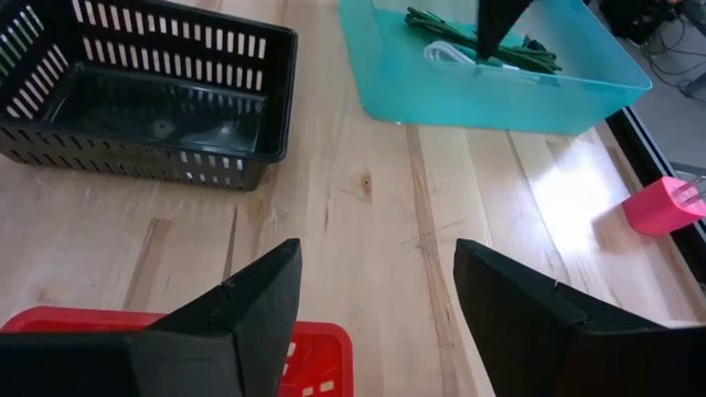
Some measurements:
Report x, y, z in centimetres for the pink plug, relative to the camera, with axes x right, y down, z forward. [24.9, 0.7, 27.8]
